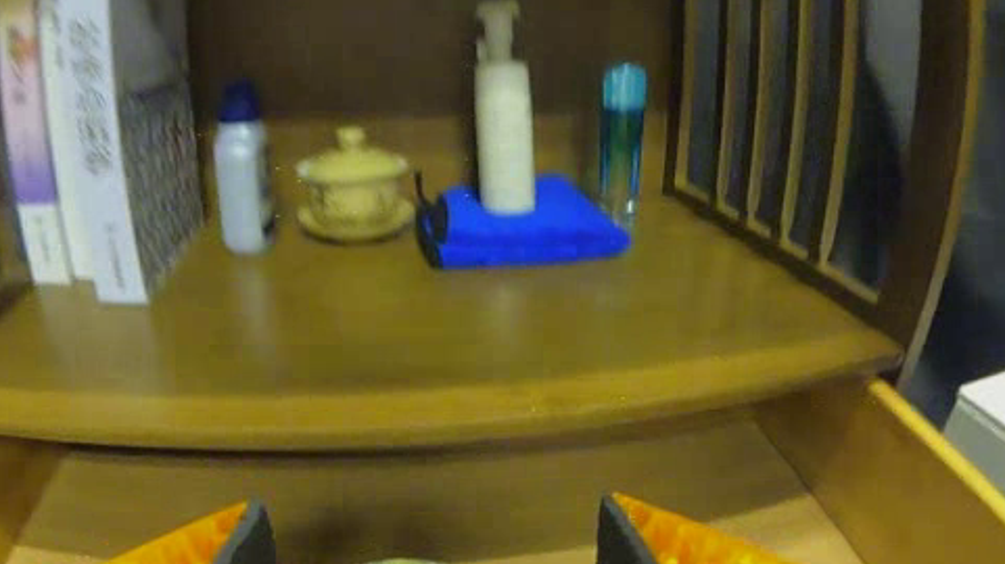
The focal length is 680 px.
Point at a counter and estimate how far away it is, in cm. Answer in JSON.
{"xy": [368, 351], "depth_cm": 34.1}
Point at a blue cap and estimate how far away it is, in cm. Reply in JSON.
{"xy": [241, 103], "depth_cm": 43.5}
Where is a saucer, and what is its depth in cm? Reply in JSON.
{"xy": [356, 235], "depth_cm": 48.2}
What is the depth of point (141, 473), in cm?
37.6
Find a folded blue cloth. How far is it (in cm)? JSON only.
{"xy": [527, 228], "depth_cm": 45.8}
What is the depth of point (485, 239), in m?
0.448
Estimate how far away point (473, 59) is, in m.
0.553
